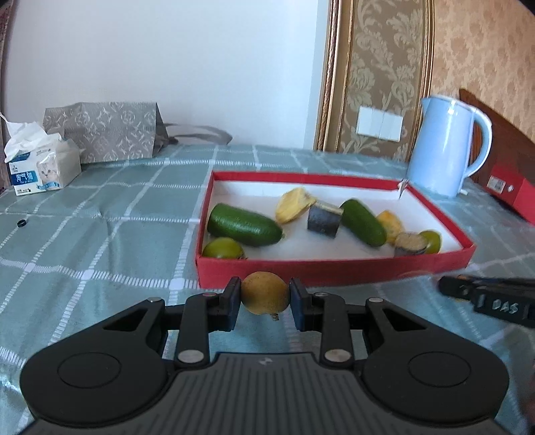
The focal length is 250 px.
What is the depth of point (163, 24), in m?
0.54
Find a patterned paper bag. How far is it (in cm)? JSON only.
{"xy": [104, 131], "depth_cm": 41.4}
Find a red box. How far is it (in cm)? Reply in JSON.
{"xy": [301, 268], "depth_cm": 18.7}
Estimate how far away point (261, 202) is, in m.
0.33
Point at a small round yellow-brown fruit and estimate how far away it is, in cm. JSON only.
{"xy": [265, 293], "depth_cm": 13.6}
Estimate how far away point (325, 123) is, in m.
0.68
